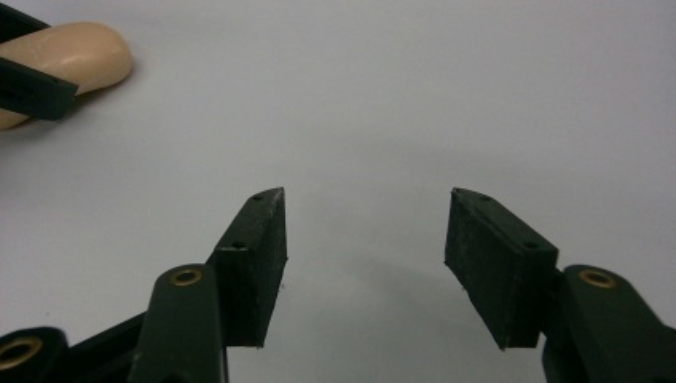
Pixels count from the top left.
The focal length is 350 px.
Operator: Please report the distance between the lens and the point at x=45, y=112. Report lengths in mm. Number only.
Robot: 177
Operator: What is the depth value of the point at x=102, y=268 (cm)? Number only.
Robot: 13.8
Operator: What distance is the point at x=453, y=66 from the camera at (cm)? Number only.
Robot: 20.3
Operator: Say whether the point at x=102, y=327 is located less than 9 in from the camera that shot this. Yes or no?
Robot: yes
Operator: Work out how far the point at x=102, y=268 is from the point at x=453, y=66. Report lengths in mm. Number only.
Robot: 204
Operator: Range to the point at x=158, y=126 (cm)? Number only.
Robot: 18.5
